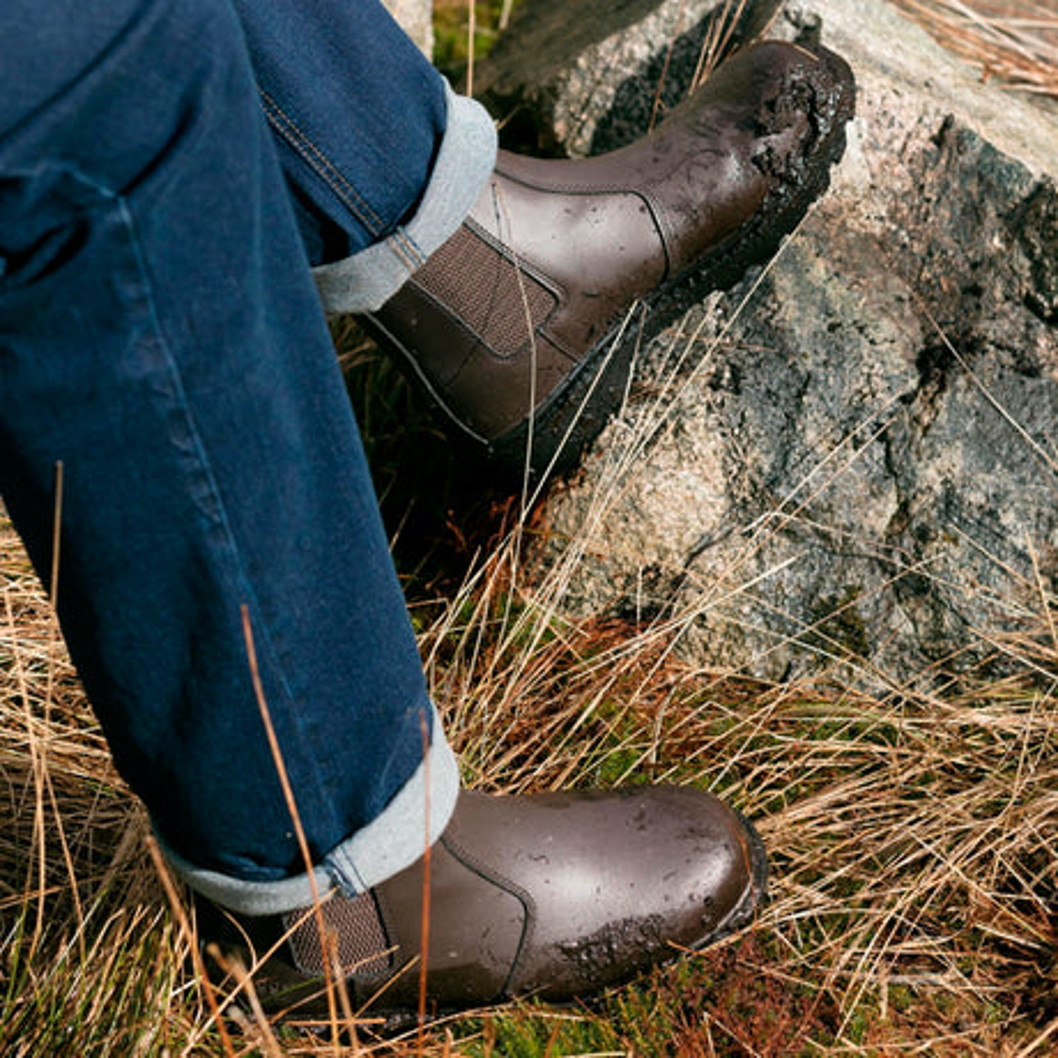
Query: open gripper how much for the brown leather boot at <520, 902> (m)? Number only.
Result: 0.106
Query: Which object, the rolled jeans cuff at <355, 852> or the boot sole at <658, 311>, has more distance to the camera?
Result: boot sole
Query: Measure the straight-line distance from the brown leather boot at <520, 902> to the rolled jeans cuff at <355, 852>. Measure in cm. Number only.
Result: 13.7
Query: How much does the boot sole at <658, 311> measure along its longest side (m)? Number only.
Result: 0.324
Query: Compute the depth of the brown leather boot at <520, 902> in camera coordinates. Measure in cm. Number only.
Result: 90.6
